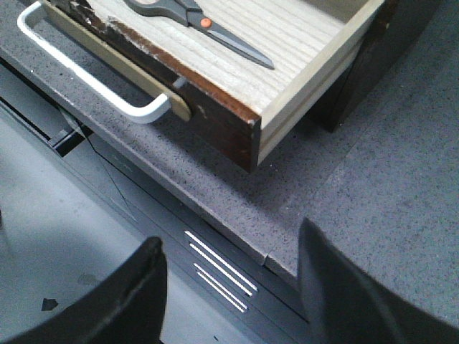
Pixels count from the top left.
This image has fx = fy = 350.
sideways move to the scissors:
left 4.5 cm
tool tip to the scissors along axis:
27.3 cm
the scissors up/down from approach axis (gripper frame):
up 8.7 cm
